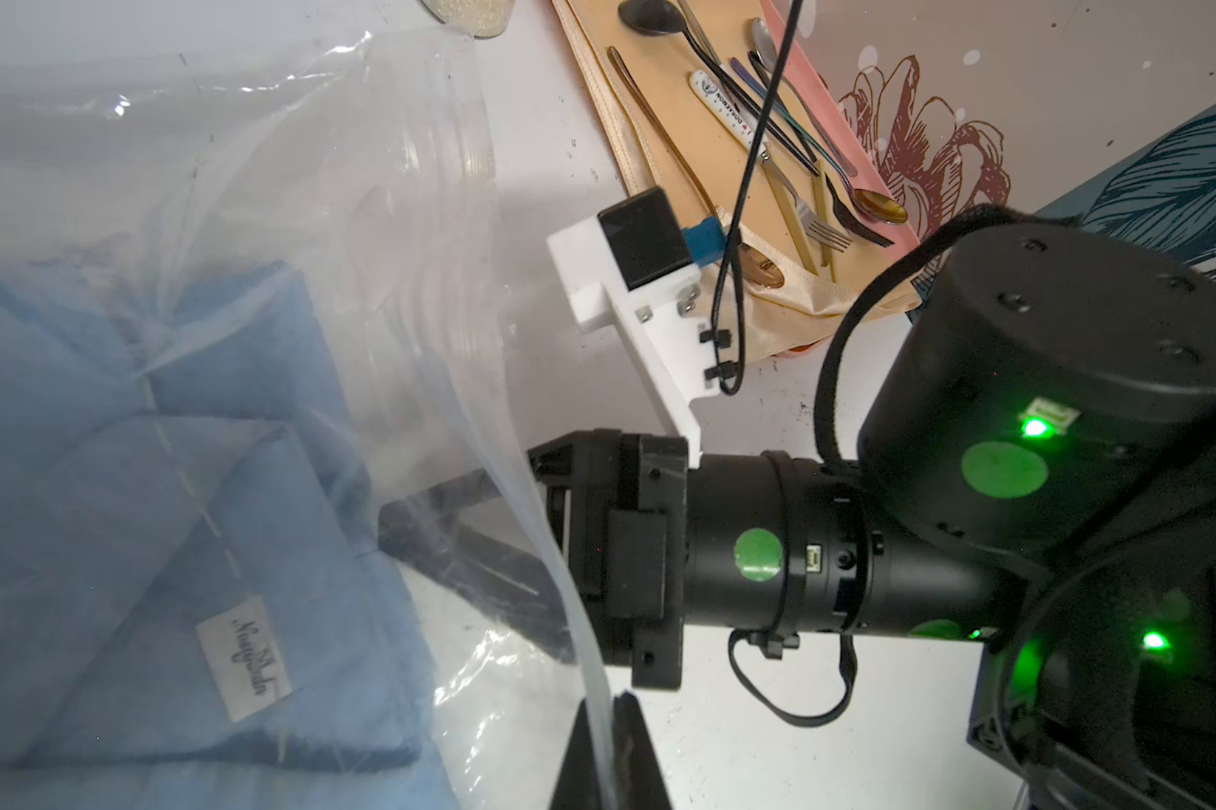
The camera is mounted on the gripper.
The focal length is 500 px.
<question>How long is the white label seen at (244, 659) please (cm)? Format: JSON</question>
<answer>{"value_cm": 3.0}</answer>
<question>How far back from the lens is the white label seen at (244, 659) (cm)? Format: JSON</question>
<answer>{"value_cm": 15.3}</answer>
